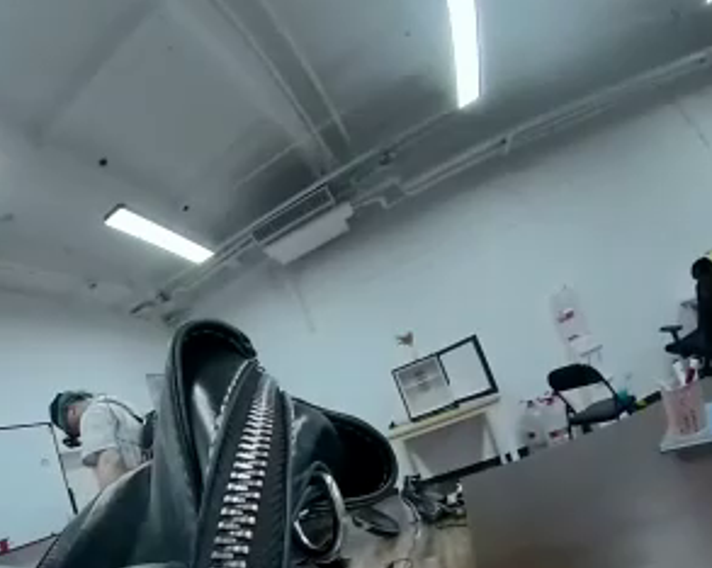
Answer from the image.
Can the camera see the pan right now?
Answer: No.
